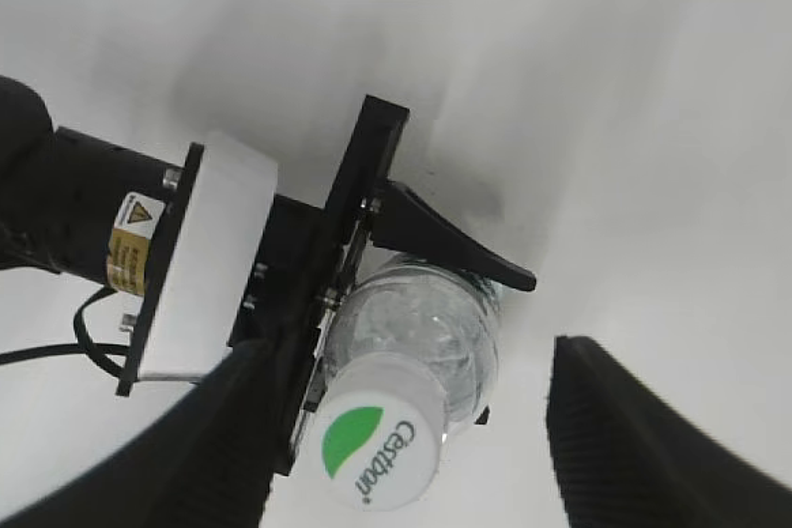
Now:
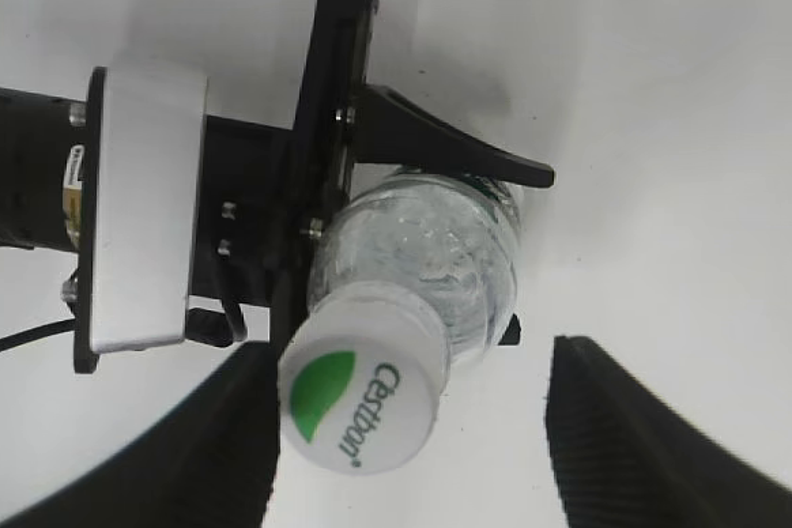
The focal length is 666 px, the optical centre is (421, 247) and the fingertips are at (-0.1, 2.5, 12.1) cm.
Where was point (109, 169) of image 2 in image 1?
[190, 229]
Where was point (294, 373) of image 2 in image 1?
[330, 419]
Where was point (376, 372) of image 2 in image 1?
[397, 426]
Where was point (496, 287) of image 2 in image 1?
[485, 370]
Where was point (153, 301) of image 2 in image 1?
[197, 342]
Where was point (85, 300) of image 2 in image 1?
[142, 332]
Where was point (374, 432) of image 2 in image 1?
[386, 475]
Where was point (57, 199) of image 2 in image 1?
[106, 236]
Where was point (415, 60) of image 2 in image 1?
[427, 163]
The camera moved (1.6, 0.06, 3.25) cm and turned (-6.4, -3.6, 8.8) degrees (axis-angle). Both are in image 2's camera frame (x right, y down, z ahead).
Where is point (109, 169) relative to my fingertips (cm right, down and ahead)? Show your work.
In image 1: (190, 229)
Lens distortion: small
Corrected for the turn = (190, 229) rotated by (6.4, 3.6, -8.8) degrees = (229, 187)
Parallax in x = 229 - 109 = 120 px
Pixels from centre = 229 - 421 = -192 px
Depth = (focal length * move right - pixels from centre * move ahead) / parallax = (666 * 1.6 - (-192) * 3.25) / 120 = (1065.6 - (-624)) / 120 = 1689.6 / 120 = 14.1 cm
Right of the camera = (x - centre x) * depth / focal length = (109 - 421) * 14.1 / 666 = -6.6 cm
Down from the camera = (y - centre y) * depth / focal length = (169 - 247) * 14.1 / 666 = -1.7 cm
Offset = (right, down, depth) - fingertips = (-6.6, -1.7, 14.1) - (-0.1, 2.5, 12.1) = (-6.5, -4.2, 2.0) cm
Between the fingers? no
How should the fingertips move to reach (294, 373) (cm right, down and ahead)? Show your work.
In image 1: (330, 419)
Lens distortion: small
Corrected for the turn = (330, 419) rotated by (6.4, 3.6, -8.8) degrees = (395, 349)
Parallax in x = 395 - 294 = 101 px
Pixels from centre = 395 - 421 = -26 px
Depth = (focal length * move right - pixels from centre * move ahead) / parallax = (666 * 1.6 - (-26) * 3.25) / 101 = (1065.6 - (-84.5)) / 101 = 1150.1 / 101 = 11.4 cm
Right of the camera = (x - centre x) * depth / focal length = (294 - 421) * 11.4 / 666 = -2.2 cm
Down from the camera = (y - centre y) * depth / focal length = (373 - 247) * 11.4 / 666 = 2.2 cm
Offset = (right, down, depth) - fingertips = (-2.2, 2.2, 11.4) - (-0.1, 2.5, 12.1) = (-2.1, -0.3, -0.7) cm
Between the fingers? maybe
